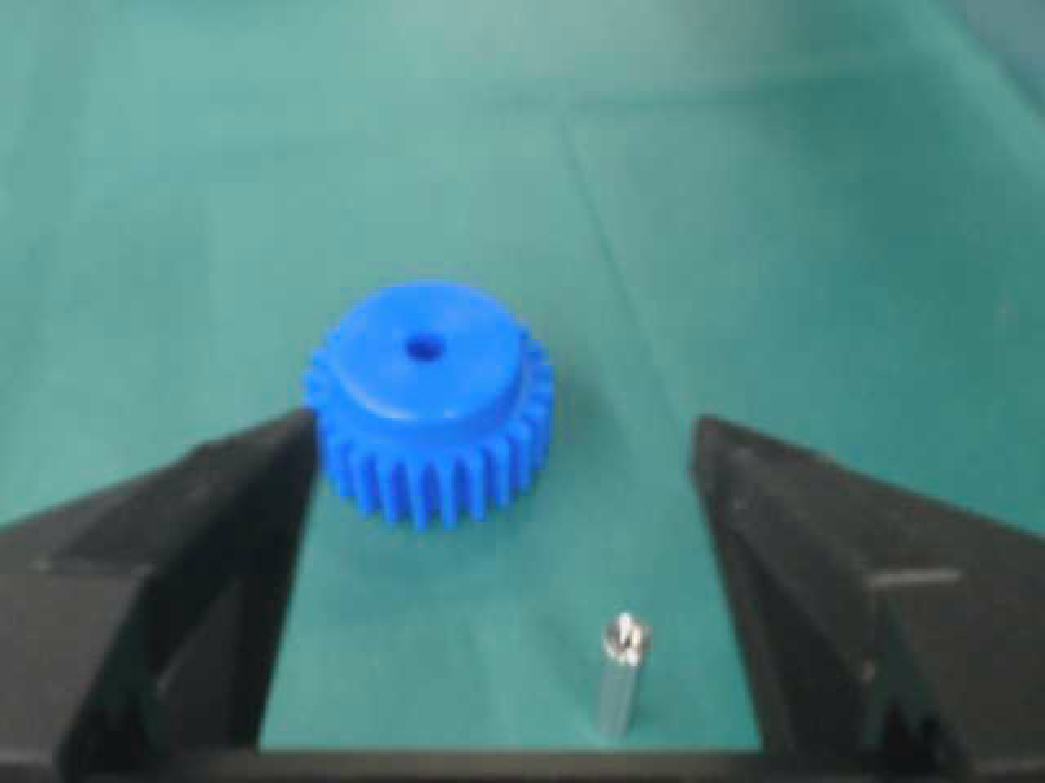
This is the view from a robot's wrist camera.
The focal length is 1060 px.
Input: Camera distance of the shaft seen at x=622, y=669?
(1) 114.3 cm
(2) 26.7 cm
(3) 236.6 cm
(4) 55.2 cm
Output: (2) 26.7 cm
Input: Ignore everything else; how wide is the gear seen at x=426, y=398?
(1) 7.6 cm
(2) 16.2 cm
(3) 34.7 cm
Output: (1) 7.6 cm
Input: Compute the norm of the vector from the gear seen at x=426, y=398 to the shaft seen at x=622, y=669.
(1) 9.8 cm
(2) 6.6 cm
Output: (1) 9.8 cm
